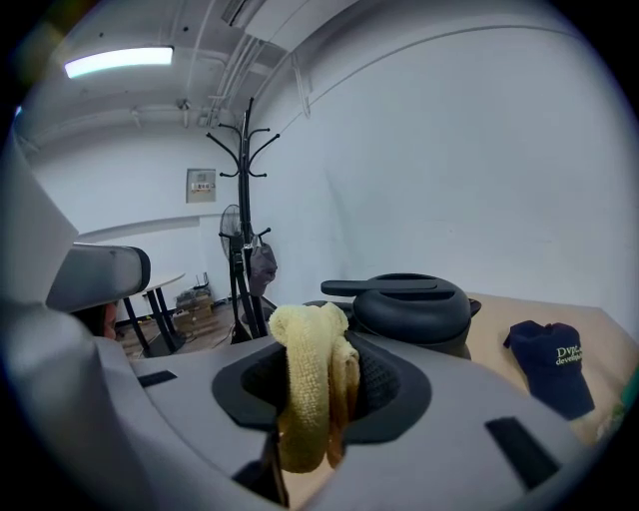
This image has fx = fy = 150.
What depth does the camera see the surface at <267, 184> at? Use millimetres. 1784 mm
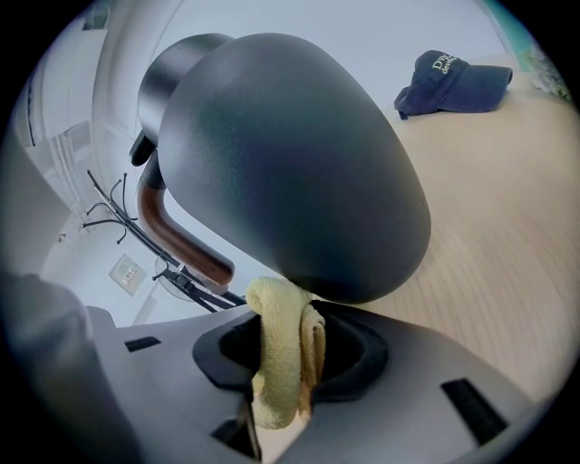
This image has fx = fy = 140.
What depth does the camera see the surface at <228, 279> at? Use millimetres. 112 mm
